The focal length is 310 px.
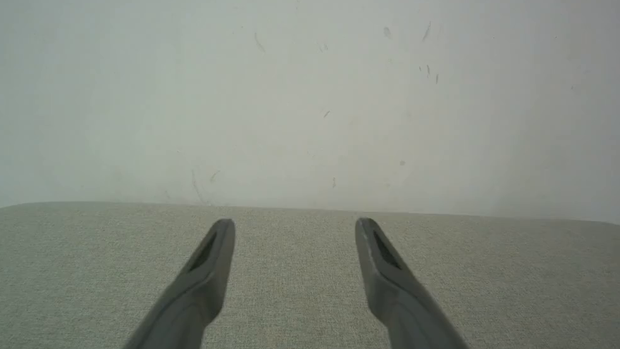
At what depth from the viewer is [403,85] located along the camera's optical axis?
52.7 cm

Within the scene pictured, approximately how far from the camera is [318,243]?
1.174ft

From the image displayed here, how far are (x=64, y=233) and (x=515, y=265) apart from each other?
519 mm

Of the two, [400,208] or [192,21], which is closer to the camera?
[192,21]

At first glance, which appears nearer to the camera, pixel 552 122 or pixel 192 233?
pixel 192 233

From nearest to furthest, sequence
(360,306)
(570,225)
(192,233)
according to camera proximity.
(360,306), (192,233), (570,225)

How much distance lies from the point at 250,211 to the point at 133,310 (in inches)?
7.84

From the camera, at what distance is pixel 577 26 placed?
1.653ft

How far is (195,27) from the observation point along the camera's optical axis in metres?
0.473

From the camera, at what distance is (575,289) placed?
31.1 centimetres

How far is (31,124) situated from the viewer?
1.695 ft

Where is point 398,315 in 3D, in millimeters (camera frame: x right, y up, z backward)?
(20, -31, -68)

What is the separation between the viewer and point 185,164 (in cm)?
56.2

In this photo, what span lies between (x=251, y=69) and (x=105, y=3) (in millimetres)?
230

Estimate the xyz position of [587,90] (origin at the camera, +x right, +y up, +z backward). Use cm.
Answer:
(49.2, 15.0, -54.7)

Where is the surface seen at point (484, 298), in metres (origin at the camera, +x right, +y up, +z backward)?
(0.162, -0.116, -0.288)

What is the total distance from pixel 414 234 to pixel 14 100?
66.4 centimetres

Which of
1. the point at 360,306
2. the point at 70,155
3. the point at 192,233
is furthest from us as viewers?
the point at 70,155

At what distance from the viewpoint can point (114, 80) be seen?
1.628ft

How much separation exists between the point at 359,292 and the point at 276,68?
1.207 ft

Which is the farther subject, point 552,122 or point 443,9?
point 552,122

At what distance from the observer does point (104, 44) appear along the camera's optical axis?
18.65 inches

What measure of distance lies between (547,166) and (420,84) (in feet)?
1.045
